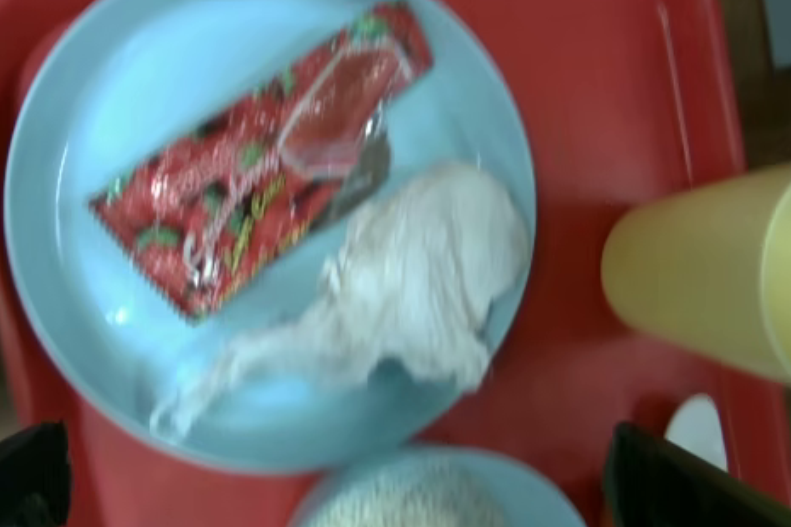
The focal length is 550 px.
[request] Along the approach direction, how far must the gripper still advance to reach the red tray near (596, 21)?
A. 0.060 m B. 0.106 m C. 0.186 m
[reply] C
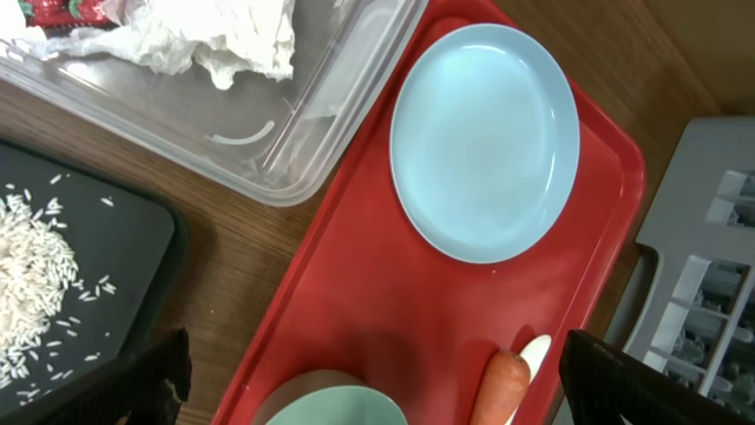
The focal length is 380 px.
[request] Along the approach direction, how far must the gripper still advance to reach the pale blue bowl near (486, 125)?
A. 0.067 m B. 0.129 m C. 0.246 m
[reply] C
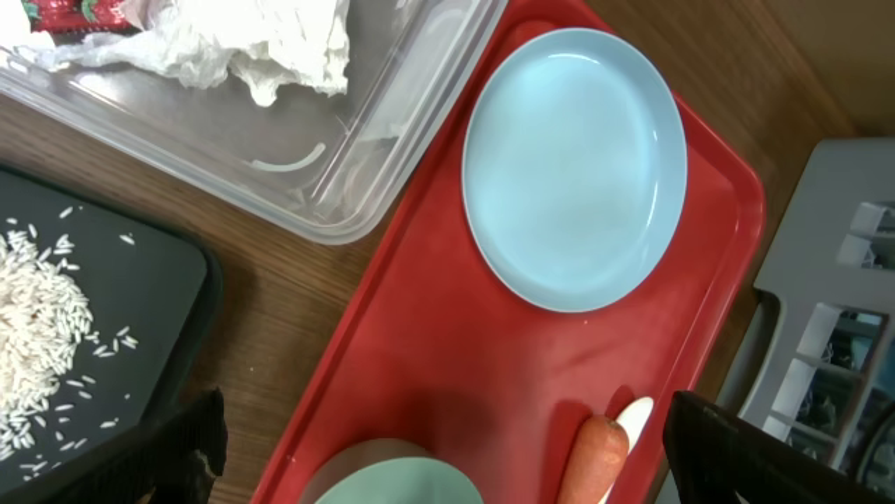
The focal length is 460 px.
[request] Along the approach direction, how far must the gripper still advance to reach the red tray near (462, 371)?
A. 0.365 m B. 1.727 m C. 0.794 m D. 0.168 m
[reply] D
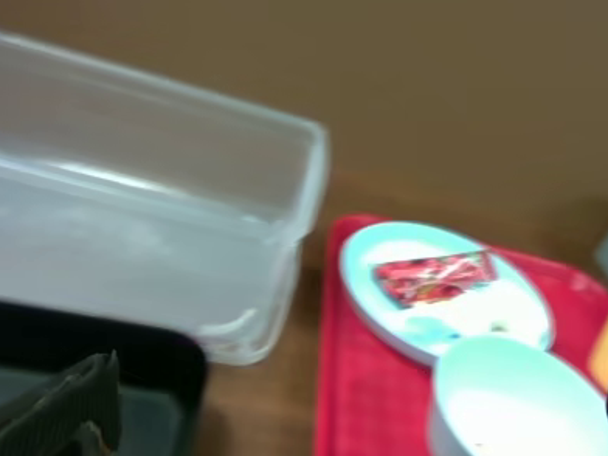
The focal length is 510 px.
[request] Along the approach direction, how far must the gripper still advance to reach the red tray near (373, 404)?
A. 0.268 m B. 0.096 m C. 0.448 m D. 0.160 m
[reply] D
